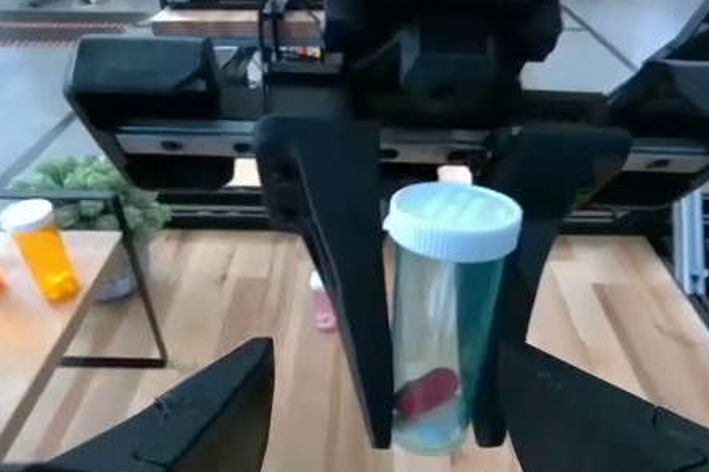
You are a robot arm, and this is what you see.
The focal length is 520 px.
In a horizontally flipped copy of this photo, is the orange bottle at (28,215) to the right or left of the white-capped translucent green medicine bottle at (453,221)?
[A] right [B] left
[A] right
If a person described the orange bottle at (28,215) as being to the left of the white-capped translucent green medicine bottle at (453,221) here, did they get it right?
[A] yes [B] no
[A] yes
